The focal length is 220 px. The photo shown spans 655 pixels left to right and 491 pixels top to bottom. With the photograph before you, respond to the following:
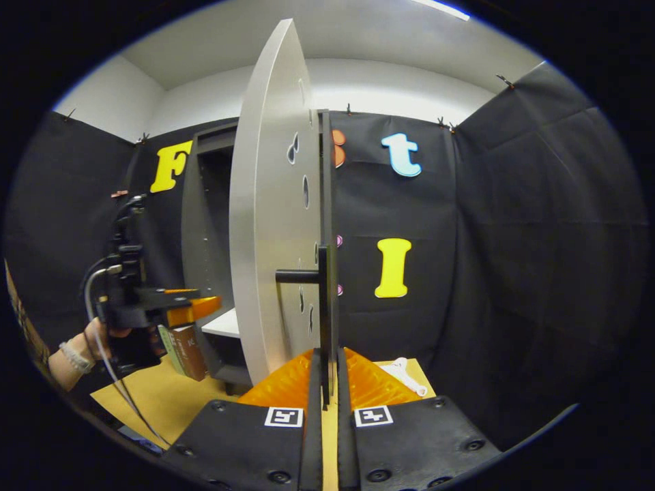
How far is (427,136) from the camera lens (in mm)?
932

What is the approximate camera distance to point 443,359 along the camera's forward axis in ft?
3.025

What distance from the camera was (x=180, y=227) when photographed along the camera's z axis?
35.51 inches

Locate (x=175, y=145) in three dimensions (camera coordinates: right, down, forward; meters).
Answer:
(-0.844, -0.643, 0.884)

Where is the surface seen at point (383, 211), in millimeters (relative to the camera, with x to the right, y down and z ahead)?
(243, -172, 927)

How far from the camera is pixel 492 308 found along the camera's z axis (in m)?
0.695

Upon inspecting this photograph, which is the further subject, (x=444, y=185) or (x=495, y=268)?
(x=444, y=185)

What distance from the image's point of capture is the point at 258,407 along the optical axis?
60 millimetres

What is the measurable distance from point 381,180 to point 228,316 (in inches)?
33.98

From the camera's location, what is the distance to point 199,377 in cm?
59.5

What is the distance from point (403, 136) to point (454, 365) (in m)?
1.361

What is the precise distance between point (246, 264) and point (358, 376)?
0.095 metres

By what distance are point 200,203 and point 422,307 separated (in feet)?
3.415

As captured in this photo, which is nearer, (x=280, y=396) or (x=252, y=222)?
(x=280, y=396)

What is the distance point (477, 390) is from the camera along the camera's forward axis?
620 mm

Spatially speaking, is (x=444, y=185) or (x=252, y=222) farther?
(x=444, y=185)

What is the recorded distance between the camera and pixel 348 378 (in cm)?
9.3
